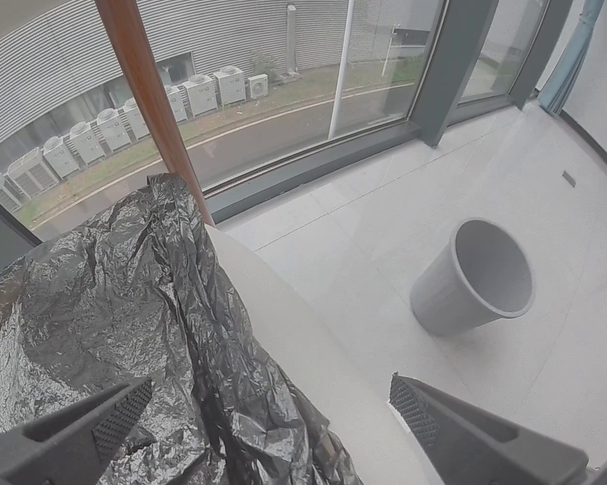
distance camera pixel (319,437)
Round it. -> Maybe 4in.
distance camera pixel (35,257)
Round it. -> Maybe 5in.
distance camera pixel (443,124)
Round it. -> Maybe 37in.
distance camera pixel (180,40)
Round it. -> Maybe 14in.
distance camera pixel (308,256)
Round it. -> Maybe 26in.
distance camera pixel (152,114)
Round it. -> Maybe 7in.
